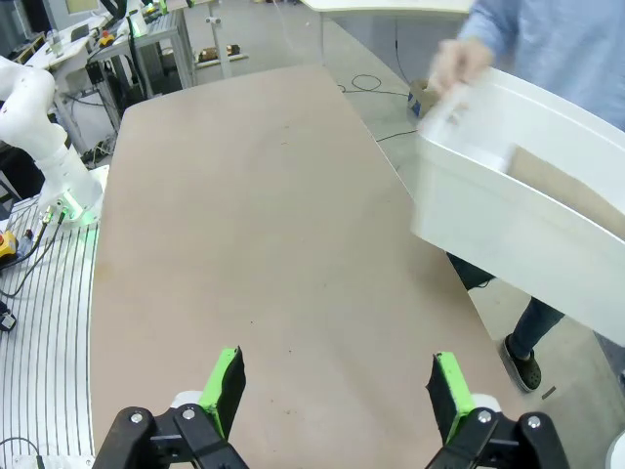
Of point [353, 44] and point [377, 151], which is a longer way from the camera? Tell me briefly. My answer is point [353, 44].
How far from the camera would you say point [497, 310] is? (Unit: mm) No need to be exact. Tell me briefly. Somewhere near 1251 mm.
Under 2000 mm from the camera, point [60, 236]? Yes
Determine whether point [604, 350] is positioned at a distance of less than 800 mm from the camera. No
how far apart point [345, 265] and point [60, 236]
(Unit: mm) No need to be exact. Tell me briefly. It comes to 856 mm.
Please report the distance between the lens and point [345, 265]. (Unit: mm) No need to be exact. Tell me briefly. Approximately 524 mm.
What's the range from the camera to point [259, 271]? (Unit: mm) No need to be exact. Tell me briefly. Its depth is about 547 mm.
